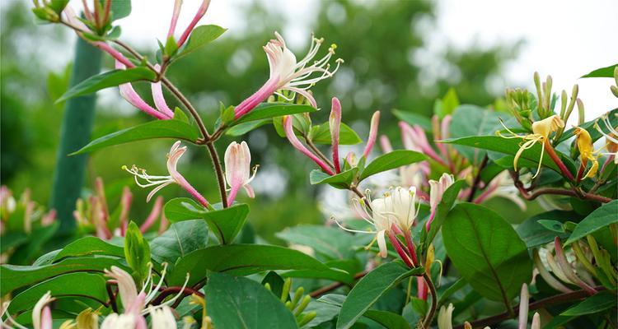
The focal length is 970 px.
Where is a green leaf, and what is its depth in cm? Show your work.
Position in the image: (246, 262)
Endpoints: (177, 262), (345, 272)
Span in pixels = √((345 − 177)² + (272 − 262)²) = 168 px
Physical span ≈ 6.5 cm
Depth = focal length × physical span / span in pixels = 970 × 6.5 / 168 = 37.5 cm
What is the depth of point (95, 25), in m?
0.346
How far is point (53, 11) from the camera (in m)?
0.346
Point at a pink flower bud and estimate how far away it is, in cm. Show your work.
Position in the image: (335, 131)
Endpoints: (334, 97), (335, 172)
Span in pixels = √((335 − 334)² + (172 − 97)²) = 75 px
Physical span ≈ 3.1 cm
Depth = focal length × physical span / span in pixels = 970 × 3.1 / 75 = 40.1 cm
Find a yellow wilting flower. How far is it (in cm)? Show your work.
Position in the image: (536, 137)
Endpoints: (512, 161), (559, 117)
Span in pixels = √((559 − 512)² + (161 − 117)²) = 64 px
Physical span ≈ 2.6 cm
Depth = focal length × physical span / span in pixels = 970 × 2.6 / 64 = 39.4 cm
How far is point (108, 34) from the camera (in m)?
0.350
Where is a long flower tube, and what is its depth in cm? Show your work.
Position in the image: (301, 146)
Endpoints: (283, 117), (331, 175)
Span in pixels = √((331 − 283)² + (175 − 117)²) = 75 px
Physical span ≈ 3.1 cm
Depth = focal length × physical span / span in pixels = 970 × 3.1 / 75 = 40.1 cm
